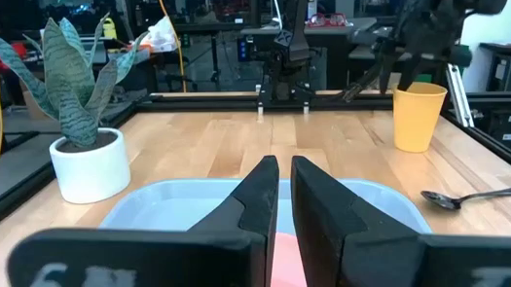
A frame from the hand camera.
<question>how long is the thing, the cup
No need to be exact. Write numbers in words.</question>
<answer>twelve centimetres</answer>
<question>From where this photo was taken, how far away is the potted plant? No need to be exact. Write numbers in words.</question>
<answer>forty-one centimetres</answer>
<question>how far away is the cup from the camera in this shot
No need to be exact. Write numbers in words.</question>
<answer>fifty centimetres</answer>
